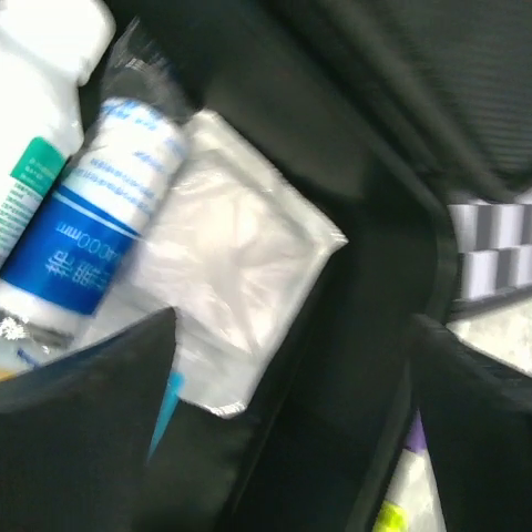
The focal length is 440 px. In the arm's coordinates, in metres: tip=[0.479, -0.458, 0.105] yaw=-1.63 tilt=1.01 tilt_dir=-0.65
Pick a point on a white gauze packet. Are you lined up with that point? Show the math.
White gauze packet: pixel (236, 248)
Where the gripper would land if it went straight down: (208, 297)
Gap right in the image ≈ 0.014 m
Gap up in the image ≈ 0.022 m
Image right, in the arm's axes = (cos(yaw), sin(yaw)) = (cos(-1.63), sin(-1.63)) = (-0.059, -0.998)
Image up, in the arm's axes = (-sin(yaw), cos(yaw)) = (0.998, -0.059)
Move = gap right × image right + gap up × image up = 0.014 × (-0.059, -0.998) + 0.022 × (0.998, -0.059) = (0.021, -0.015) m
Goal = tip + move = (0.479, -0.458) + (0.021, -0.015) = (0.500, -0.473) m
Length of the move = √(0.021² + (-0.015)²) = 0.026 m
Lined up (within 0.02 m)? 0.026 ≥ 0.02, so no
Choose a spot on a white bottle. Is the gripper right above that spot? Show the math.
White bottle: pixel (22, 65)
Where the gripper would land if it went straight down: (208, 297)
Gap right in the image ≈ -0.071 m
Gap up in the image ≈ 0.075 m
Image right, in the arm's axes = (cos(yaw), sin(yaw)) = (cos(-1.63), sin(-1.63)) = (-0.059, -0.998)
Image up, in the arm's axes = (-sin(yaw), cos(yaw)) = (0.998, -0.059)
Move = gap right × image right + gap up × image up = -0.071 × (-0.059, -0.998) + 0.075 × (0.998, -0.059) = (0.079, 0.066) m
Goal = tip + move = (0.479, -0.458) + (0.079, 0.066) = (0.558, -0.392) m
Length of the move = √(0.079² + 0.066²) = 0.103 m
Lined up (within 0.02 m)? 0.103 ≥ 0.02, so no
